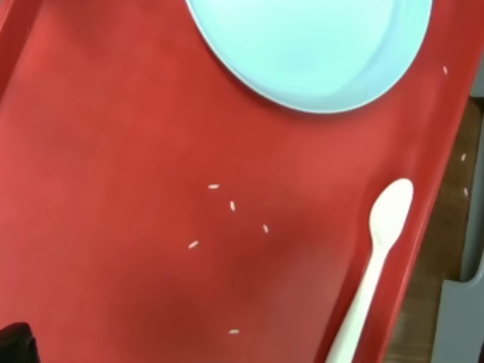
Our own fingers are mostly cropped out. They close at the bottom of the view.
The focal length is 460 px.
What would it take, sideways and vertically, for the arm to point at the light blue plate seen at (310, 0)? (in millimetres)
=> 31 mm to the right; 50 mm up.
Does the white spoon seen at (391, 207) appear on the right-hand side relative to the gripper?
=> Yes.
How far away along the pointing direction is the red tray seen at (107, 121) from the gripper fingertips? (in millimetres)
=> 167 mm.
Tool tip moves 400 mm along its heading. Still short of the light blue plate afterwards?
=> No.
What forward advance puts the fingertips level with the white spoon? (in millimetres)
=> 220 mm.
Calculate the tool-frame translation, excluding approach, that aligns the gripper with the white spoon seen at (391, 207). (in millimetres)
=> 94 mm to the right; 88 mm down.
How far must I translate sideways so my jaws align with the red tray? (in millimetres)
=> 84 mm to the left.
